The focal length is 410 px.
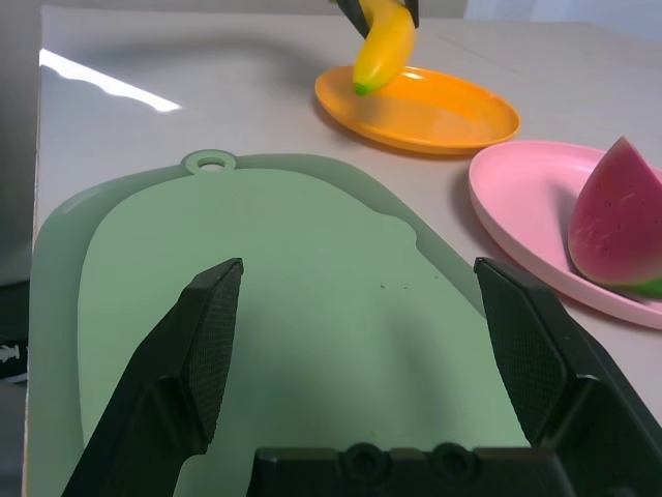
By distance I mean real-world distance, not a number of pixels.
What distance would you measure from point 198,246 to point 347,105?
9.46 inches

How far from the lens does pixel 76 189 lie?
0.849 ft

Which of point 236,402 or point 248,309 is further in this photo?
point 248,309

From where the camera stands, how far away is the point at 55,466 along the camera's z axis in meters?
0.140

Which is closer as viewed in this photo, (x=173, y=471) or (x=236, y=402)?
(x=173, y=471)

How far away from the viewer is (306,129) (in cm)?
36.3

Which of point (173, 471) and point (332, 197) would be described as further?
point (332, 197)

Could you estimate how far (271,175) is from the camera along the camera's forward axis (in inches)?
11.52

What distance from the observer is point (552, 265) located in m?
0.214

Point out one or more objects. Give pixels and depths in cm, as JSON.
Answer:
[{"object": "green cutting mat", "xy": [309, 311], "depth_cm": 20.8}, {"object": "watermelon wedge", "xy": [619, 216], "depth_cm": 22.5}]

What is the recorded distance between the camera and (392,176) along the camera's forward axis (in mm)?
318

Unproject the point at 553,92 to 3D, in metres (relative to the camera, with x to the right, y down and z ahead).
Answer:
(0.282, -0.192, 0.498)

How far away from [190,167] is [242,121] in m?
0.093

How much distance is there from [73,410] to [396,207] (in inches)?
8.50

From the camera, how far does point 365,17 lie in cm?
33.7

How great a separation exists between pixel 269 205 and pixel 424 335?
12.9 centimetres

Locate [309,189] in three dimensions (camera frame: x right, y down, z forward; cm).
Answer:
(-1.1, -4.1, 28.6)

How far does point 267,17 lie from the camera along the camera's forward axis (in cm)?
60.0
